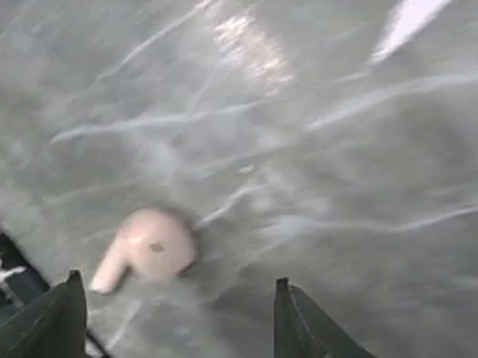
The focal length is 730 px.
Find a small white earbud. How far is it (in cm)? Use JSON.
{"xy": [155, 243], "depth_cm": 17.2}
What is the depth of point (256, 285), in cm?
17.5
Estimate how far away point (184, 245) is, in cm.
17.5
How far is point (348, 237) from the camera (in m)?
0.164
